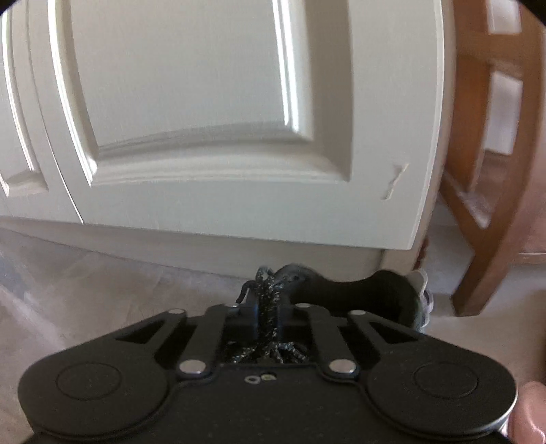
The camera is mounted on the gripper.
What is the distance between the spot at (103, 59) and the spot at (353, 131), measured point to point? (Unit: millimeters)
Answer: approximately 237mm
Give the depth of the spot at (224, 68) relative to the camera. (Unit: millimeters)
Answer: approximately 155mm
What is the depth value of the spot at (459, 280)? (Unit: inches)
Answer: approximately 9.2in
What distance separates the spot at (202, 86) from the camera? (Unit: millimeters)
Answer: approximately 167mm
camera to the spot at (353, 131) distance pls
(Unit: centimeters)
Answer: approximately 16.5cm
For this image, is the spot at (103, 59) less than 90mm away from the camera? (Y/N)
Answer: N
